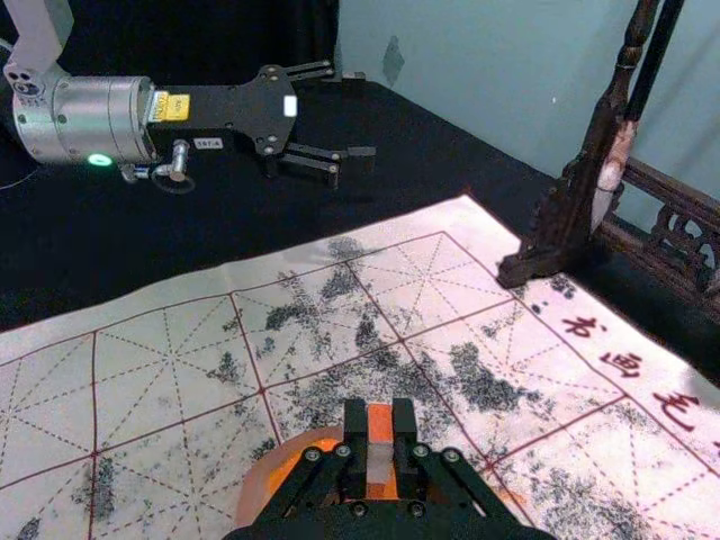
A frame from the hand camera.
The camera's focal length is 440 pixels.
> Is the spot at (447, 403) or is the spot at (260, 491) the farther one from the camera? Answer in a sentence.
Of the spot at (447, 403) and the spot at (260, 491), the camera is farther from the spot at (447, 403).
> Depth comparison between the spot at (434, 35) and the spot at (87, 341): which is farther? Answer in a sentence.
Depth comparison of the spot at (434, 35) and the spot at (87, 341): the farther is the spot at (434, 35).
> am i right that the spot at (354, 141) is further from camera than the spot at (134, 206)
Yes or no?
yes
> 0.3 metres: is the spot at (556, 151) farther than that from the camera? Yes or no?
yes
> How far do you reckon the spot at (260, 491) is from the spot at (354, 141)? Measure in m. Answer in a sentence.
From the spot at (260, 491) to the spot at (354, 141) it is 0.449 metres.
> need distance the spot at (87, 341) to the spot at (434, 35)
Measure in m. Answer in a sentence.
Between the spot at (87, 341) and the spot at (434, 35), the distance is 0.542 metres.
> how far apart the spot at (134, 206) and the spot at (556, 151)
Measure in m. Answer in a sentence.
The estimated distance from the spot at (556, 151) to the spot at (134, 206) is 0.441 metres.
